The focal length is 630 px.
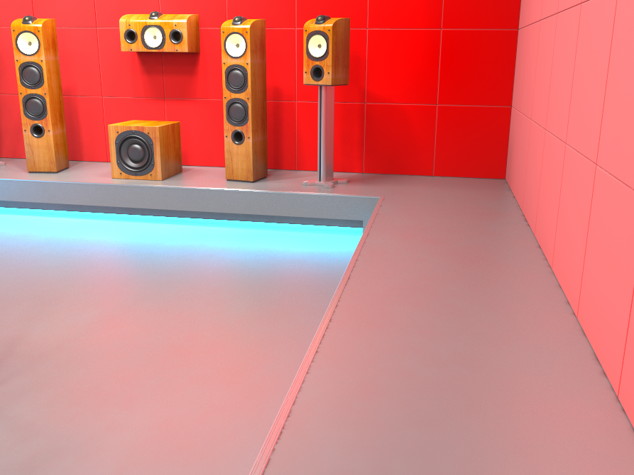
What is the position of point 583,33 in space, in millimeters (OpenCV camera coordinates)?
(921, -706, 2152)

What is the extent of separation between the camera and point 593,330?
5.91 feet

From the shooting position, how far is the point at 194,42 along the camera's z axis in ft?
14.5

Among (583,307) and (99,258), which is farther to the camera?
(99,258)

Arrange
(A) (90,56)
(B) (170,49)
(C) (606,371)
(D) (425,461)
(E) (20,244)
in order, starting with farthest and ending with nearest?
1. (A) (90,56)
2. (B) (170,49)
3. (E) (20,244)
4. (C) (606,371)
5. (D) (425,461)

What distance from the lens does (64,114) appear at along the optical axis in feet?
14.9

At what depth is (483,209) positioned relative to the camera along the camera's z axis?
11.4 ft

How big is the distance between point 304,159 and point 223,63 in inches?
37.4

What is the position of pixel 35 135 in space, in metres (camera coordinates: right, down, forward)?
(-1.94, -0.71, 4.37)

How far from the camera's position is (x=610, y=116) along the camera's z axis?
1740 millimetres

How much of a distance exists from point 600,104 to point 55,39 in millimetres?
3780

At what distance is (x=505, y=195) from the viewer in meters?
3.85

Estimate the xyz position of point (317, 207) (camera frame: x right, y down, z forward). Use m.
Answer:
(0.00, -0.19, 3.86)

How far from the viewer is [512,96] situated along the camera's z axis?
4217 mm

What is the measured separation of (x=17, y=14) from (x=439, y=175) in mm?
3356

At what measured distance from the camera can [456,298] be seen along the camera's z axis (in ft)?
7.14

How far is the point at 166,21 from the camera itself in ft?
14.1

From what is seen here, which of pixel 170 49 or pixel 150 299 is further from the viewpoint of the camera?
pixel 170 49

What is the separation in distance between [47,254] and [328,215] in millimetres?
1608

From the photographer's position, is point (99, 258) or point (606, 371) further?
point (99, 258)

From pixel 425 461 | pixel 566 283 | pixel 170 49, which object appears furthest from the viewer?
pixel 170 49

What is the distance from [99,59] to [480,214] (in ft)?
10.1

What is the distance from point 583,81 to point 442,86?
2.23 meters
